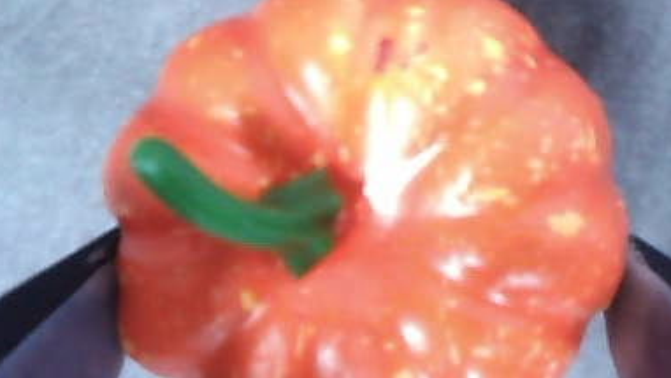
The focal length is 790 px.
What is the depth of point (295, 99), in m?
0.105
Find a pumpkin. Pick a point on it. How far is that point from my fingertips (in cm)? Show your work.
Where the fingertips would meet: at (368, 247), depth ≈ 13.4 cm
Pumpkin: at (390, 222), depth ≈ 10.0 cm
Ahead = object depth − fingertip depth = 10.0 − 13.4 = -3.4 cm
Right of the fingertips ≈ 0.3 cm
Down from the fingertips ≈ -1.0 cm
Total distance = √(ahead² + right² + down²) = √((-3.4)² + 0.3² + (-1.0)²) = 3.6 cm
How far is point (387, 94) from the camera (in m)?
0.102
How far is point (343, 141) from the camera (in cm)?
10.3
